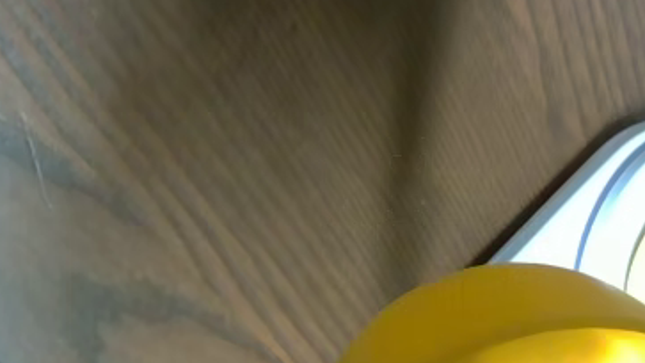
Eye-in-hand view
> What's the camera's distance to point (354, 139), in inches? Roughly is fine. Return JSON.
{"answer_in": 10}
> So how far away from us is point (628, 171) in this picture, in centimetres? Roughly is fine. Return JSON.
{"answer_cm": 29}
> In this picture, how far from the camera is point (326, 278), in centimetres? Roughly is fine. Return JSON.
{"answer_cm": 26}
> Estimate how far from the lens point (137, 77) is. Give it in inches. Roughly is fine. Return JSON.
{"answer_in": 8}
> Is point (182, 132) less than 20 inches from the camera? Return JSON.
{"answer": true}
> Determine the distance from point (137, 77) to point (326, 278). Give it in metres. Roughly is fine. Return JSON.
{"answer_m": 0.12}
